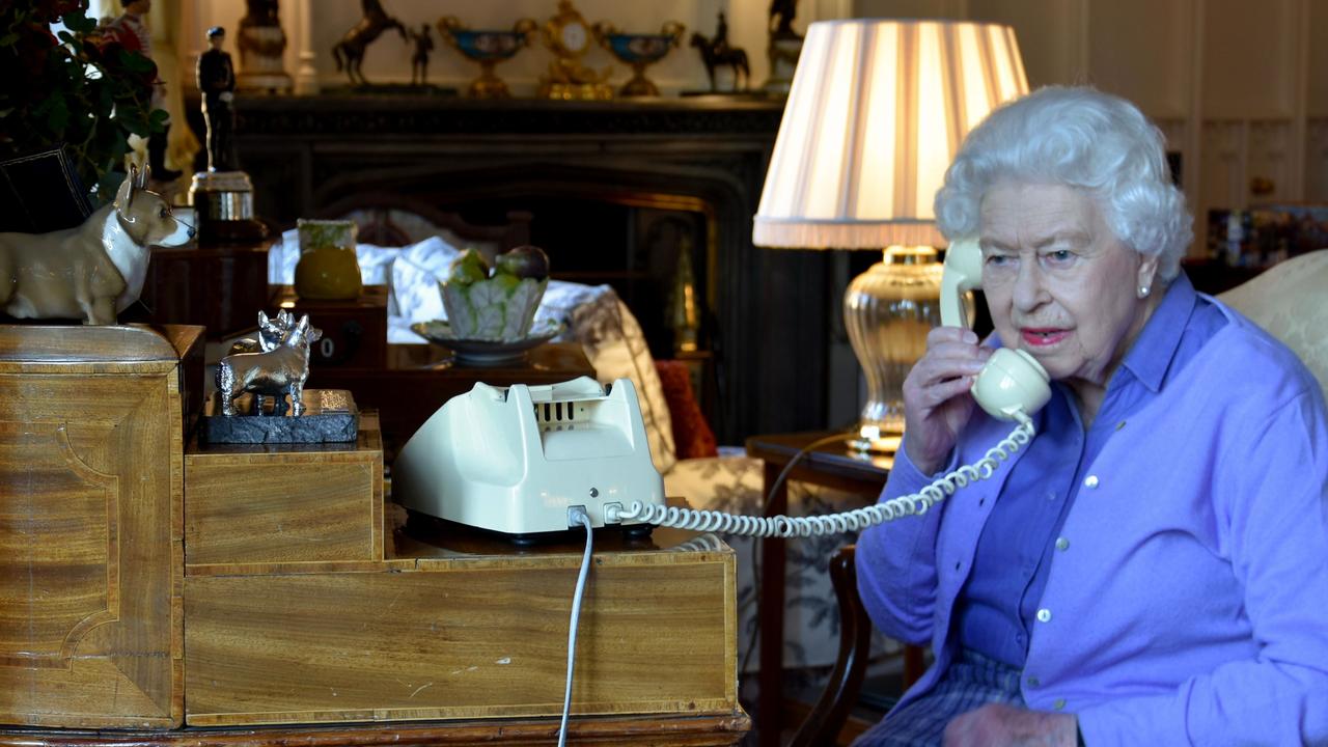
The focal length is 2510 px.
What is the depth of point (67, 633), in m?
2.225
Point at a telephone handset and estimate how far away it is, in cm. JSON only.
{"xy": [1004, 364], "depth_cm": 268.0}
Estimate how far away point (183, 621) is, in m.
2.228
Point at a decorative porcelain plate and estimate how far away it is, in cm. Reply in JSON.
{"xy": [487, 346], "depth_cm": 337.7}
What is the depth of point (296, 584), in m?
2.237
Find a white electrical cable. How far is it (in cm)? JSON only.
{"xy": [835, 520], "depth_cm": 253.8}
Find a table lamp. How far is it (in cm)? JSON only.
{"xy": [883, 174], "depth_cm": 359.4}
